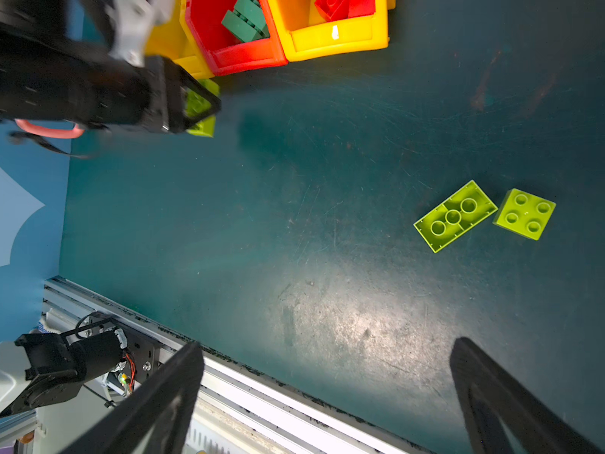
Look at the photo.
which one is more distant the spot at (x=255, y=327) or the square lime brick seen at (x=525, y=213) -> the spot at (x=255, y=327)
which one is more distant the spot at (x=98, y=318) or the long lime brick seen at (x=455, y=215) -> the spot at (x=98, y=318)
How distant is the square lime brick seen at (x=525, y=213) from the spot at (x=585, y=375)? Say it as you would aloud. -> one hundred thirty-five millimetres
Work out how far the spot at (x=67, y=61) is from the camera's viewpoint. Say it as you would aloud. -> one hundred ninety-eight millimetres
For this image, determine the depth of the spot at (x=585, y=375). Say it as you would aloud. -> two hundred three millimetres
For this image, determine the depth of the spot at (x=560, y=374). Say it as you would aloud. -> two hundred ten millimetres
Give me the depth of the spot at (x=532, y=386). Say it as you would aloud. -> two hundred nineteen millimetres
